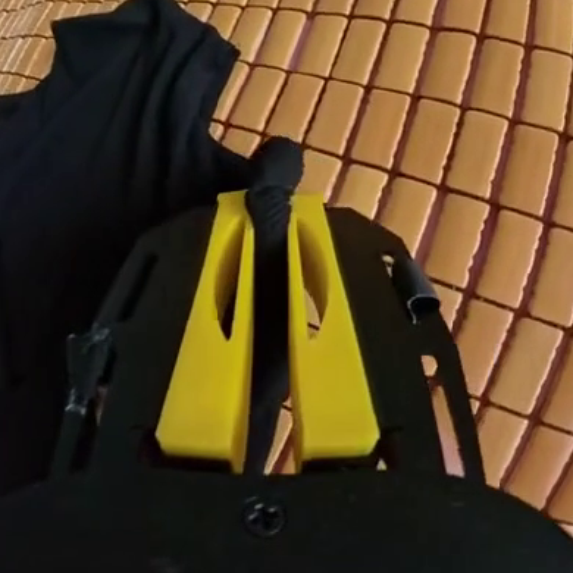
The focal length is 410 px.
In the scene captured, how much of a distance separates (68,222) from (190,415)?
22.5cm

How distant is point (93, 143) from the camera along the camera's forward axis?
0.785ft

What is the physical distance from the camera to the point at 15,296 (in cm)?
25.5

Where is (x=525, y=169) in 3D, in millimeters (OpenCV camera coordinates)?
(106, -46, 159)

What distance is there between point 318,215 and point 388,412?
54 millimetres

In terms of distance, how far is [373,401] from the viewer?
7.0 cm

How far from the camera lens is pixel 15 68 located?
300mm

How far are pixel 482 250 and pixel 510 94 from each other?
0.245 ft

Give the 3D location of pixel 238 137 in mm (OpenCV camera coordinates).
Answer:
(-26, -80, 210)

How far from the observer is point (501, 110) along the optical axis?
163mm

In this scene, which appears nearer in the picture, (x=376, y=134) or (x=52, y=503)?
(x=52, y=503)

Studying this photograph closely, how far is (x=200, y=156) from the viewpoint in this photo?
0.677 feet

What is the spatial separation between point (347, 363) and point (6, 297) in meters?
0.28

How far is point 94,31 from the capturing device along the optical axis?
0.23 metres

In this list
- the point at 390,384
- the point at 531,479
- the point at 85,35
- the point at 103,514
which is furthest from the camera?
the point at 85,35

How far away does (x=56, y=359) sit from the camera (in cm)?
23.9

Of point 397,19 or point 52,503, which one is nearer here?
point 52,503

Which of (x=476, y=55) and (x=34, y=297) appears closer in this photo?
(x=476, y=55)

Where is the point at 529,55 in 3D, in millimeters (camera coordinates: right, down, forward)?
(121, -104, 157)

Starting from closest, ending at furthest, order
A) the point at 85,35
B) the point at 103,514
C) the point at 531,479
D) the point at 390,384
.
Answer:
1. the point at 103,514
2. the point at 390,384
3. the point at 531,479
4. the point at 85,35

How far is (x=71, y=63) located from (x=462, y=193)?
272mm

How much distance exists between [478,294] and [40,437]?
0.862ft

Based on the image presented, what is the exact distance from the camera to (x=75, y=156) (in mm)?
244
